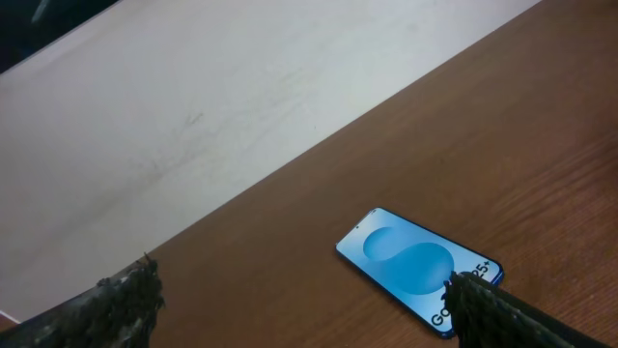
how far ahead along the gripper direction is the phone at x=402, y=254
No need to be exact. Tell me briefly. Close to 168 millimetres.
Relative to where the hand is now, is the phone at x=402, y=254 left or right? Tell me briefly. Right, I think.
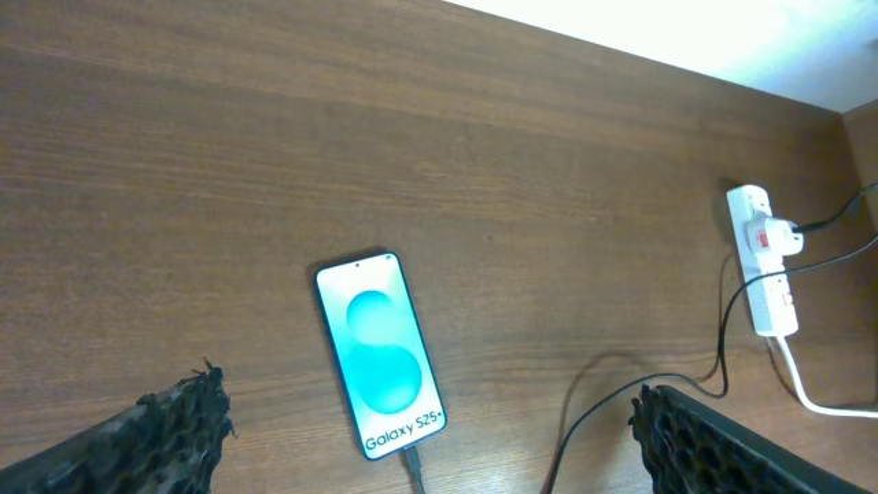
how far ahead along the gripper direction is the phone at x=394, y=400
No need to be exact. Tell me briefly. Close to 202 millimetres.
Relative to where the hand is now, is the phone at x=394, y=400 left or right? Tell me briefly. Left, I think.
